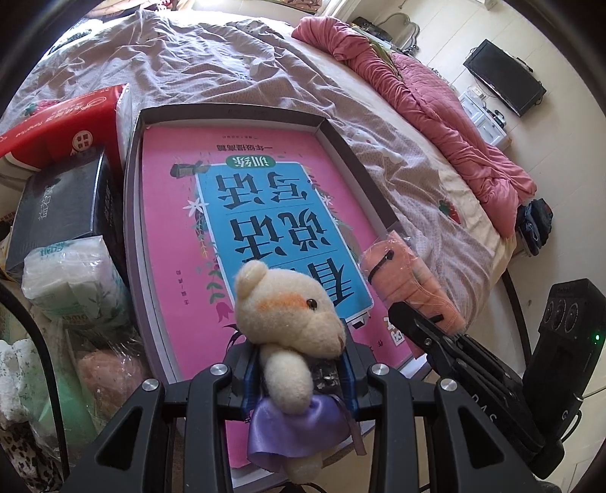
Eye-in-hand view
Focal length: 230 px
**Seen from the camera, which is farther off, pixel (242, 383) or pixel (304, 238)?**
Pixel (304, 238)

**Under 300 millimeters from the camera, pixel (390, 360)?**
Yes

**depth of pixel (452, 126)
Roughly is fine.**
Roughly 558 millimeters

**is pixel (182, 226) further away than 100 millimeters from cam**
Yes

**How far back from the lens is pixel (249, 350)? Roughly is fine.**
Roughly 89 millimeters

**Would pixel (380, 312) be more than 290 millimeters from the camera in this shot?**
No

